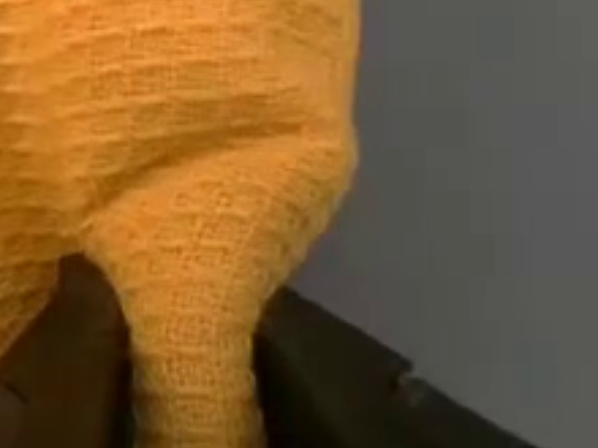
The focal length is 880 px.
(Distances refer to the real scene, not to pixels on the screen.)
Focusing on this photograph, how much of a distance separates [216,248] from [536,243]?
6.1 cm

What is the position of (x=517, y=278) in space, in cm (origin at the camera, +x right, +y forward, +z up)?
(2.9, 13.1, -0.7)

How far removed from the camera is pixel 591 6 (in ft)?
0.447

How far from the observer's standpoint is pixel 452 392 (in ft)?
0.417

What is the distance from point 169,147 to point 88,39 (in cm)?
1.5

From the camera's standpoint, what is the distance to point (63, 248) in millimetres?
97

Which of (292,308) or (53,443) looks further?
(292,308)

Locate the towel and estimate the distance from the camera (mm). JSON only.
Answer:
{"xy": [194, 300], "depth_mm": 84}

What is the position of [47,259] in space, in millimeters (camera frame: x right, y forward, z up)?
(-28, 96, -4)

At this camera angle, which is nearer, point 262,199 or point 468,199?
point 262,199

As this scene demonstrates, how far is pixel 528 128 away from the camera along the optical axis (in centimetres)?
13.2

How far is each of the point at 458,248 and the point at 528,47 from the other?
0.030 meters

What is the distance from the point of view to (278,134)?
0.309 ft

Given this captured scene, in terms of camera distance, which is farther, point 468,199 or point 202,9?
point 468,199

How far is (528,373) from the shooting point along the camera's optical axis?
131 mm

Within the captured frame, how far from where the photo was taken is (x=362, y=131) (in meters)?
0.123

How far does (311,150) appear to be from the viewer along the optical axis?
0.094 metres
